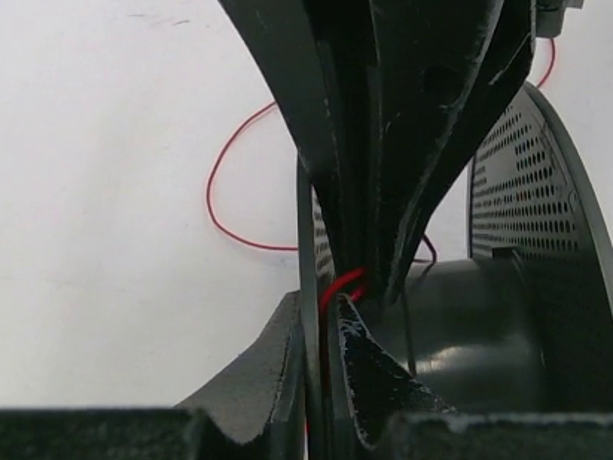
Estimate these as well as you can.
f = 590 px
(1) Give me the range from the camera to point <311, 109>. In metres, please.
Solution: 0.120 metres
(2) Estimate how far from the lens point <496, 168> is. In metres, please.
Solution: 0.198 metres
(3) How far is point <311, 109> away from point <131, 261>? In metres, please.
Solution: 0.275 metres
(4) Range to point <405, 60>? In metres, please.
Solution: 0.096 metres
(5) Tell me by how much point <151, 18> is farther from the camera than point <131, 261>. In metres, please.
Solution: 0.098 metres
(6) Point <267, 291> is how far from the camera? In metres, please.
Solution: 0.340 metres
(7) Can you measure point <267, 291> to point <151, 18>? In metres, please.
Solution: 0.259 metres
